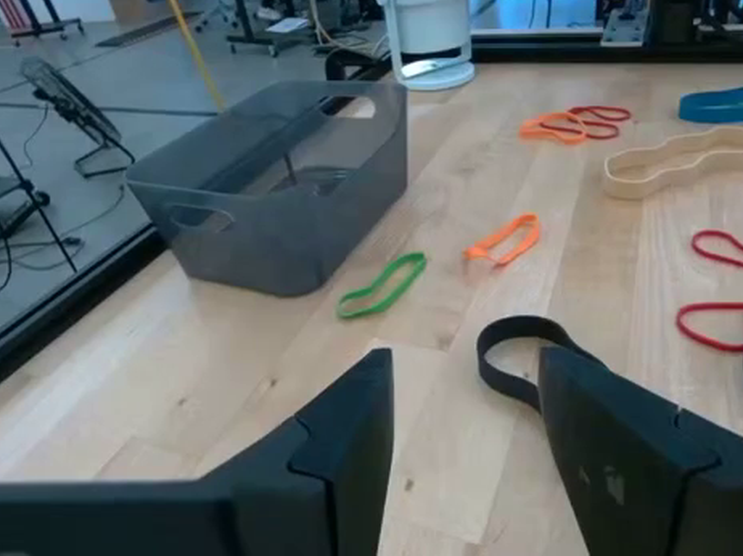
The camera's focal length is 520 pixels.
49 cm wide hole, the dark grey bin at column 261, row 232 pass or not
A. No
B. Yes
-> B
